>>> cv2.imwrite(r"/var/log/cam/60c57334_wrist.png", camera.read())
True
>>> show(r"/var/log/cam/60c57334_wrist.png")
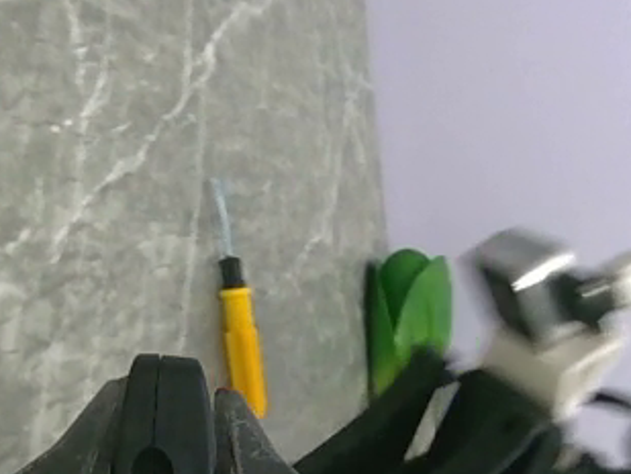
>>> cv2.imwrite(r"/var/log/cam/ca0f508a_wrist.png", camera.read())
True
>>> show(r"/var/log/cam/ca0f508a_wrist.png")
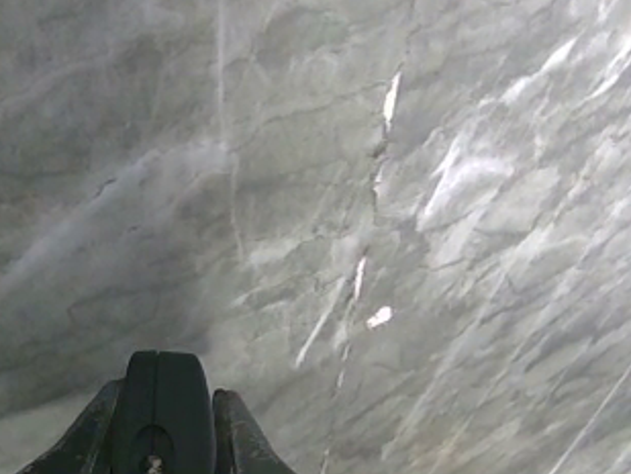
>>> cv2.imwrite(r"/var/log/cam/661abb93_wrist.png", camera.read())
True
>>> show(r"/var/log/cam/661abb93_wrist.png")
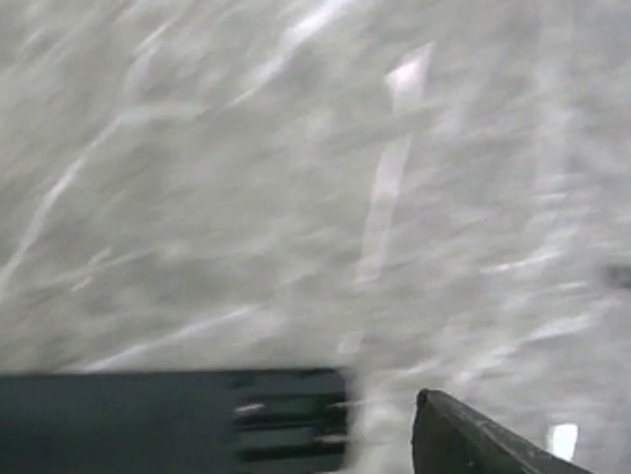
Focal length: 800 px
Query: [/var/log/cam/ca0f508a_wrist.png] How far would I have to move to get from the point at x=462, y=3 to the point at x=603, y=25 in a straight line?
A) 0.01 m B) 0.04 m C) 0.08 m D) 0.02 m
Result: B
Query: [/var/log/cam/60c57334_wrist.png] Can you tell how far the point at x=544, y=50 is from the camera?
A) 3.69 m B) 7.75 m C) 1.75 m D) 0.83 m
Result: D
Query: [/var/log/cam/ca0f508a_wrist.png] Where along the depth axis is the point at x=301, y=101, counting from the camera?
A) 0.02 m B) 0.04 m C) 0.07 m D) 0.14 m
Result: D
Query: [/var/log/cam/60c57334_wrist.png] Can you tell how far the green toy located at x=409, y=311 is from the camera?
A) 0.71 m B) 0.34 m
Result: A
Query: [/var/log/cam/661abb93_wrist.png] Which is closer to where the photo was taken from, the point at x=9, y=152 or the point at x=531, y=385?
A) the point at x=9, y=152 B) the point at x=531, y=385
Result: A
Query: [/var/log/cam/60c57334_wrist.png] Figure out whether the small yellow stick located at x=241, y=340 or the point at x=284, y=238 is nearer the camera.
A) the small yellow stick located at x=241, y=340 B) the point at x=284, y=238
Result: A
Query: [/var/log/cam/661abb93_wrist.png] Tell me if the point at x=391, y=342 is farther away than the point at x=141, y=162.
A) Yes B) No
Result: A
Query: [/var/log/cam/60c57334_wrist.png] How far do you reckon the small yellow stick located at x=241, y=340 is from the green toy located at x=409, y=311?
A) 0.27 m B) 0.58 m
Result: A
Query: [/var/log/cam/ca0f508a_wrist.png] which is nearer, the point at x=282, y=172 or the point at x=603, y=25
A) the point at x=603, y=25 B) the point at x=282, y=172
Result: B
